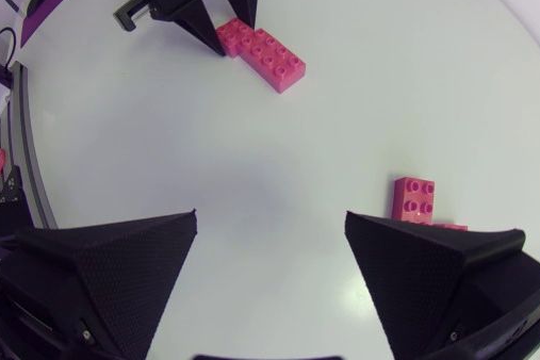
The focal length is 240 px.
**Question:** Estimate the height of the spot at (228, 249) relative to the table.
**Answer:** 0.0 inches.

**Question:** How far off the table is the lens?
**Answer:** 7.7 inches.

